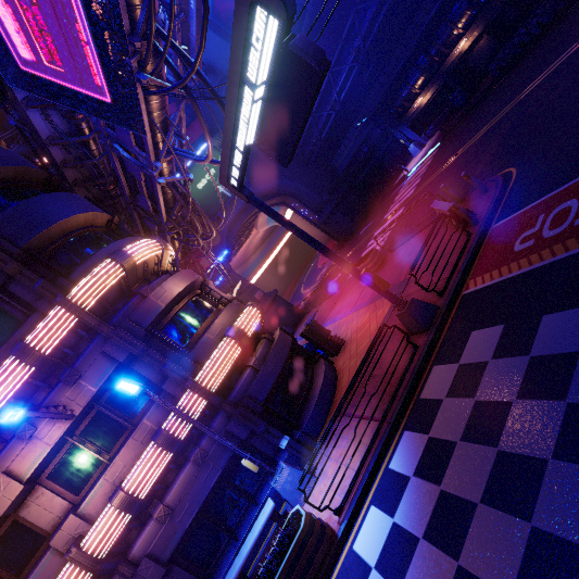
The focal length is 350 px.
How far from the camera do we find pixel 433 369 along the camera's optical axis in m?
8.69

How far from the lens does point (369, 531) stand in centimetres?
697

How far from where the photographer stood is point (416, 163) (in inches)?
1204

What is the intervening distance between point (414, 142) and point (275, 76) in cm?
3035

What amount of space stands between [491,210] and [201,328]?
1060 centimetres

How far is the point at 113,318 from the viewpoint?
11.6 meters

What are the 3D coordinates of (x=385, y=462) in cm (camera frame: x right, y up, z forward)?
(228, -413, 803)

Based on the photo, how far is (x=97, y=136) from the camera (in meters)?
15.8

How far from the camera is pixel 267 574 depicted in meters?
7.38

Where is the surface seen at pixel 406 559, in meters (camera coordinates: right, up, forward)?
(2.03, -4.69, 5.73)

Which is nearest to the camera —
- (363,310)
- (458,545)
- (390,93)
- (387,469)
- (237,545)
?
(458,545)

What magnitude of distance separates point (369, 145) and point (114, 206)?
85.9 feet

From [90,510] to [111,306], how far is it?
618 cm

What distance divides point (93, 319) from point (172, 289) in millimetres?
2783

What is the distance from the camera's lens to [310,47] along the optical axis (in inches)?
220

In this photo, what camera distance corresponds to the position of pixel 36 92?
1143 cm

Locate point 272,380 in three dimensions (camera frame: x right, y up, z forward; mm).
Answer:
(-619, -3324, 12310)

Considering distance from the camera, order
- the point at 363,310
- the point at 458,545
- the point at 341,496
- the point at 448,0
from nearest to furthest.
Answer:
1. the point at 458,545
2. the point at 341,496
3. the point at 363,310
4. the point at 448,0

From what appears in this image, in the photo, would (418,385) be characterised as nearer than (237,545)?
Yes

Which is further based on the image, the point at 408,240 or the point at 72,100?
the point at 408,240

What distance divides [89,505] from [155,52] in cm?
1297

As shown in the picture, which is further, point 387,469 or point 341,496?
point 341,496

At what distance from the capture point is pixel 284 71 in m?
6.01
